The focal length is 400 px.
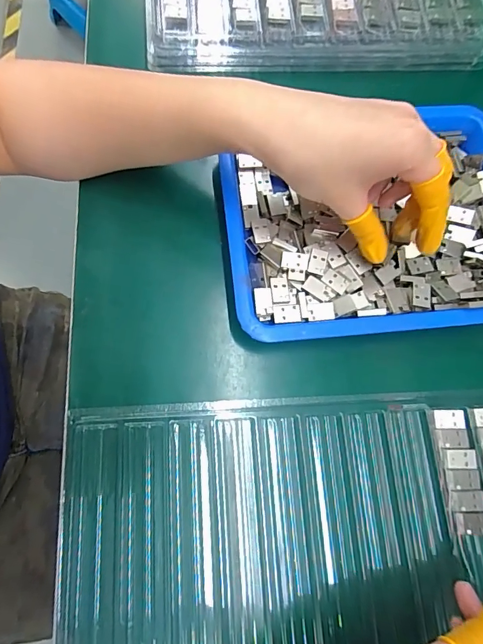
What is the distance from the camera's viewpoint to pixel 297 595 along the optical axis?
0.25 meters

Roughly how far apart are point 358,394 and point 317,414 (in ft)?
0.11

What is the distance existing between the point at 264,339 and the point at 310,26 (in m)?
0.27

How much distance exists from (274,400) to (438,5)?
35.9 centimetres

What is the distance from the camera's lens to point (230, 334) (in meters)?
0.28

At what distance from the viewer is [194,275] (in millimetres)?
288

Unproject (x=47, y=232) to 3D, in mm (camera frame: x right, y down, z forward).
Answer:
(-566, -266, 1123)

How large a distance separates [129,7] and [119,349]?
0.41m

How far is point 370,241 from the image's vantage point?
0.26 m

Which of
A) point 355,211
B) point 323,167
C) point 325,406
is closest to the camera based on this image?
point 323,167

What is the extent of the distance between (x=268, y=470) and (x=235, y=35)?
1.087ft

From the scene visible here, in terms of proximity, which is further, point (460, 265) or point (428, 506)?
point (460, 265)

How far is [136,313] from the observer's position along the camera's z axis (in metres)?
0.28

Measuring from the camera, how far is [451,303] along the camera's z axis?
279mm

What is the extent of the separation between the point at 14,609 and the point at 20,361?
22.9cm

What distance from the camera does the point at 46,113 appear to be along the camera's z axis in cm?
25.6

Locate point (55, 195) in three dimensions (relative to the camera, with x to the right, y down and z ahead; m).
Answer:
(-0.534, -0.367, 1.099)

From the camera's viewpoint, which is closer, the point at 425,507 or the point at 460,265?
the point at 425,507

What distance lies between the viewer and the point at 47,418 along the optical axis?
417 millimetres

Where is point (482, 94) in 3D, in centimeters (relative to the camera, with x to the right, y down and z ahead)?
(21.5, -20.6, 36.4)

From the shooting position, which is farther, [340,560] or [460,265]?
[460,265]

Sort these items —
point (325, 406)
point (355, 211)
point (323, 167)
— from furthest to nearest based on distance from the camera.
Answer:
1. point (325, 406)
2. point (355, 211)
3. point (323, 167)

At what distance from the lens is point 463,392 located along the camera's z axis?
0.948ft
